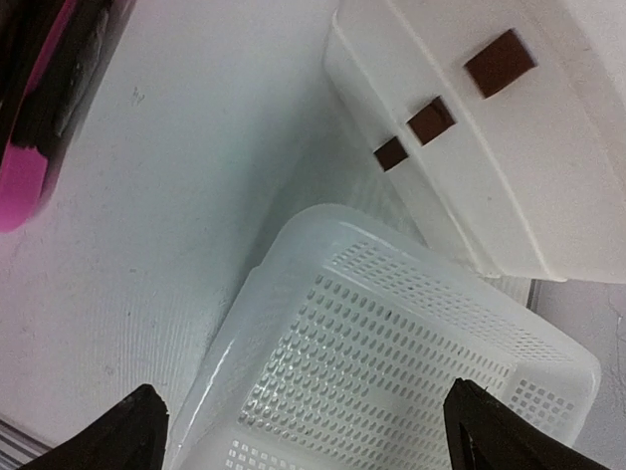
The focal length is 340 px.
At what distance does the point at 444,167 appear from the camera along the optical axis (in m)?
0.23

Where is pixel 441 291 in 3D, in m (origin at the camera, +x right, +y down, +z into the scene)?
(0.100, 0.044, 0.251)

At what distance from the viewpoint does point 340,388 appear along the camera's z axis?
313 mm

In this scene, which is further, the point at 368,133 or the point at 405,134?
the point at 368,133

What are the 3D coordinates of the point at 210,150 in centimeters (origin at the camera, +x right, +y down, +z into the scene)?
(-9.9, -8.1, 31.3)

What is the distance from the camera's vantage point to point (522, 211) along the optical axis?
180 mm

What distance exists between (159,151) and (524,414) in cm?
47.7

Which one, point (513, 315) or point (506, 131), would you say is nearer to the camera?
point (506, 131)

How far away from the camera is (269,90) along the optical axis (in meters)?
0.32

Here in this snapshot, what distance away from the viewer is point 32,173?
24.5 centimetres

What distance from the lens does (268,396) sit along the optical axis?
0.30 metres

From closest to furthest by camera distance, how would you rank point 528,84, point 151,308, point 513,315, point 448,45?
1. point 528,84
2. point 448,45
3. point 513,315
4. point 151,308

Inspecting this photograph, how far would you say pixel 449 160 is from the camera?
0.22m

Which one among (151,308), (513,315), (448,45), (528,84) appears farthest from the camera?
(151,308)

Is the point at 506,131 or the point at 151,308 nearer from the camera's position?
the point at 506,131

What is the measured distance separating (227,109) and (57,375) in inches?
13.72

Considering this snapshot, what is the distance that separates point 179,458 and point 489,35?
1.066ft

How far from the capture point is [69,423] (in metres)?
0.28

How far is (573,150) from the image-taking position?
0.12 meters

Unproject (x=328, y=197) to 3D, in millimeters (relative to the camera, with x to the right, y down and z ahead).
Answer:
(15, -35, 322)

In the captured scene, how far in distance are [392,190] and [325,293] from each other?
11.9 centimetres

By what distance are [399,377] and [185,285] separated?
0.756ft

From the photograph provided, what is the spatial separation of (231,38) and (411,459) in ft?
1.65
